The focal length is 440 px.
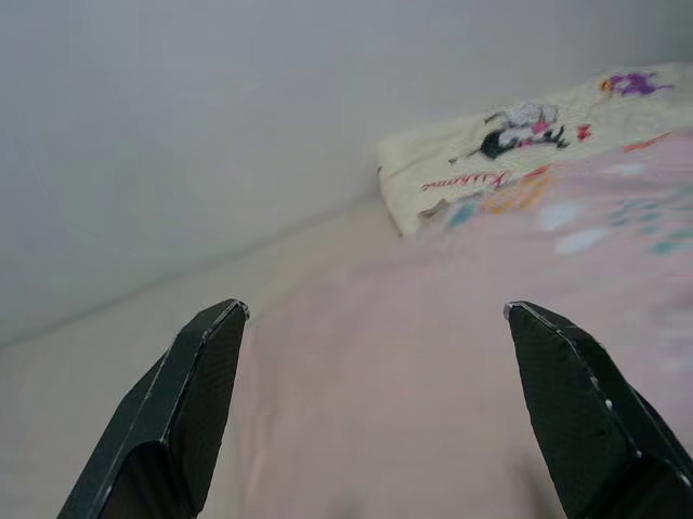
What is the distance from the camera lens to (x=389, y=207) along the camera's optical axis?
2.631ft

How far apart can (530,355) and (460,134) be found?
83.5 cm

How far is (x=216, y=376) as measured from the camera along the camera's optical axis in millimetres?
87

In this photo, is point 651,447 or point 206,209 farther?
point 206,209

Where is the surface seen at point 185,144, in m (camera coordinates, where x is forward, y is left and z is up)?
(0.826, 0.307, 0.215)

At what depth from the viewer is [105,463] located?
0.06m

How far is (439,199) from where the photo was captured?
727 millimetres

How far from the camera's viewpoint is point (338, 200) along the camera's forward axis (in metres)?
0.92

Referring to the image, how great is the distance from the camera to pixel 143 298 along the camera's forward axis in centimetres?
87.0

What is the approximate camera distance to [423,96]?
87.9 centimetres

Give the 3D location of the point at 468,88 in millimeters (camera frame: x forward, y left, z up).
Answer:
(887, -236, 344)

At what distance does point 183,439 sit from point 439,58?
3.004ft

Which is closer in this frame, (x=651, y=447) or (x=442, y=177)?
(x=651, y=447)

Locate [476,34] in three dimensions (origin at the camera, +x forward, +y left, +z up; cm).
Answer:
(85.5, -24.5, 43.7)

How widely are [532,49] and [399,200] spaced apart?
43.4 centimetres

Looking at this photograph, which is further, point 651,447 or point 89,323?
point 89,323

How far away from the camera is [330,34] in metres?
0.82

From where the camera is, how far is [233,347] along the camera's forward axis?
0.332ft

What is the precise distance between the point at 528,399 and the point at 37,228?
964 mm

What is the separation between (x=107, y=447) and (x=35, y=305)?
3.313ft
